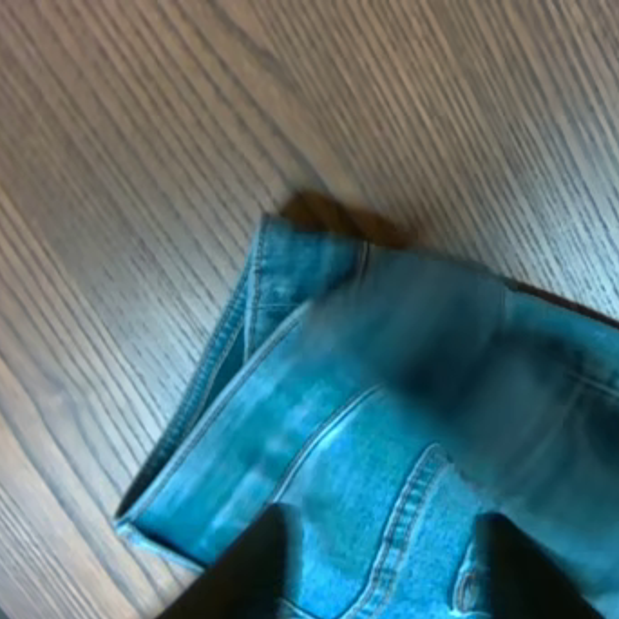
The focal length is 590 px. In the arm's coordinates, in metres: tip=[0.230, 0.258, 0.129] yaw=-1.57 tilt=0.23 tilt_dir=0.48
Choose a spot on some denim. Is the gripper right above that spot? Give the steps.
Denim: at (411, 399)
Spot straight below the gripper: (424, 338)
Offset right in the image ≈ -0.004 m
Offset up in the image ≈ -0.021 m
Image right, in the arm's axes = (cos(yaw), sin(yaw)) = (cos(-1.57), sin(-1.57)) = (0.001, -1.000)
Image up, in the arm's axes = (-sin(yaw), cos(yaw)) = (1.000, 0.001)
Move = offset right × image right + offset up × image up = -0.004 × (0.001, -1.000) + (-0.021) × (1.000, 0.001) = (-0.021, 0.004) m
Goal = tip + move = (0.230, 0.258) + (-0.021, 0.004) = (0.209, 0.262) m
Length of the move = √((-0.021)² + 0.004²) = 0.021 m
Lined up (within 0.02 m)? 0.021 ≥ 0.02, so no
